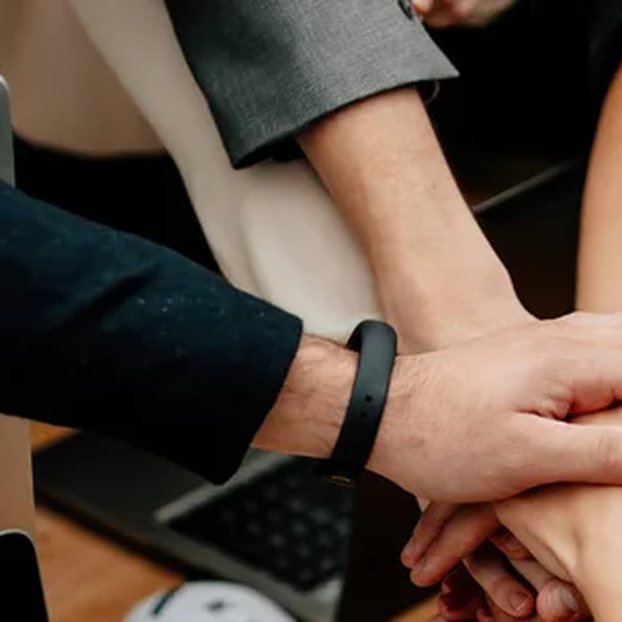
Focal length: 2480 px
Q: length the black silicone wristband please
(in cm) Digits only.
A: 7.0
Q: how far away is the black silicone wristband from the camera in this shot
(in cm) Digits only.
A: 105.7
